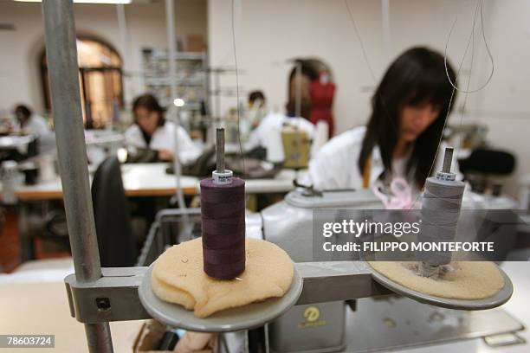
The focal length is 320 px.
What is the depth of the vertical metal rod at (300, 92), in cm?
207.7
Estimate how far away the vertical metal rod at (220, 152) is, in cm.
32.2
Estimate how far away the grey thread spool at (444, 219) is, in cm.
36.6
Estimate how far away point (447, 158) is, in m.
0.354
